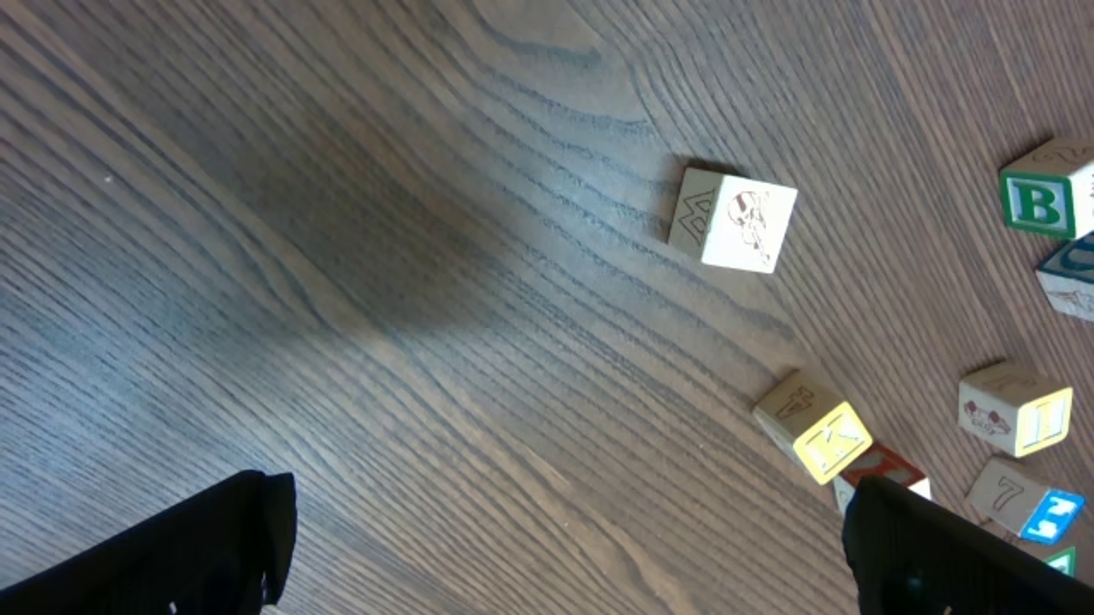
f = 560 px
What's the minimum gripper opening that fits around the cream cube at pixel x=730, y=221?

0.039 metres

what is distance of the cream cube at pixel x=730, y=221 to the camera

0.190 metres

